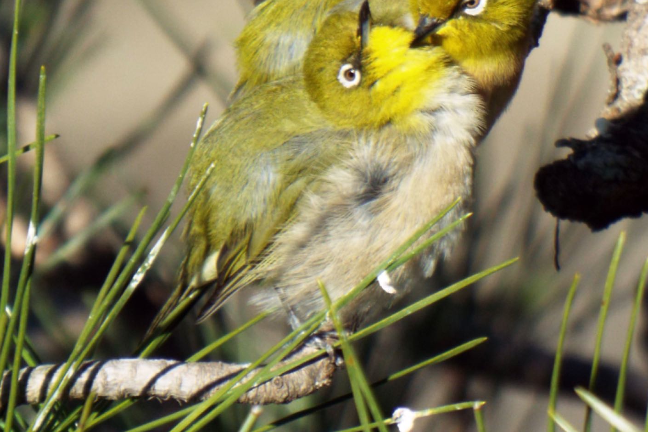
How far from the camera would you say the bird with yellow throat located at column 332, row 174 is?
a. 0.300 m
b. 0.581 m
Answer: a
